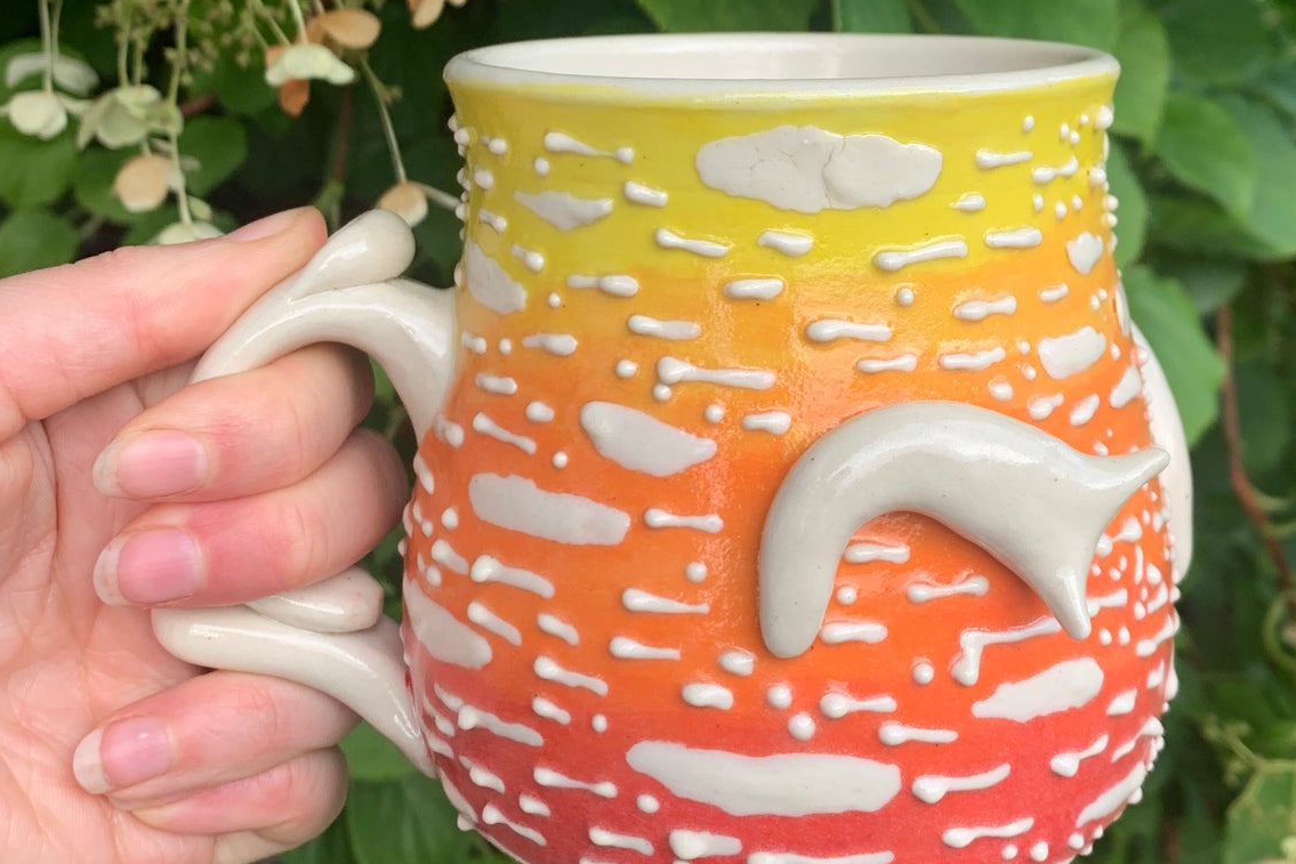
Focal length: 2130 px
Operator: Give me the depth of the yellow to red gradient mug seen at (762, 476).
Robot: The camera is separated from the yellow to red gradient mug seen at (762, 476) by 23.8 centimetres.
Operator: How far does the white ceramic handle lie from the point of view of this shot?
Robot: The estimated depth of the white ceramic handle from the camera is 29.0 centimetres.
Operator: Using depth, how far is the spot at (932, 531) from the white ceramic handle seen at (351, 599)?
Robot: From the spot at (932, 531) to the white ceramic handle seen at (351, 599) it is 9.2 centimetres.
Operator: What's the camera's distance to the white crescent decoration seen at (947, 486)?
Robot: The white crescent decoration seen at (947, 486) lies at roughly 23.5 centimetres from the camera.
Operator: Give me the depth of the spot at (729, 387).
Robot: The camera is separated from the spot at (729, 387) by 23.9 centimetres.
